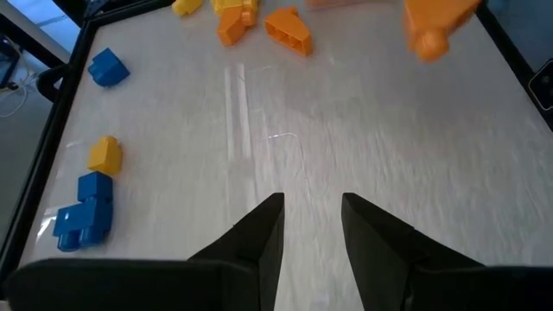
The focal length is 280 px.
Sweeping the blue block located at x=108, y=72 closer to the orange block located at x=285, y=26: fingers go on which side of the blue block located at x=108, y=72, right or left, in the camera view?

Left.

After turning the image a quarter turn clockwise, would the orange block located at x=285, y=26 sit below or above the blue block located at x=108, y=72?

Below.

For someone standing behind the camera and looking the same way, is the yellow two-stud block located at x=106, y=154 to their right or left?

Left.

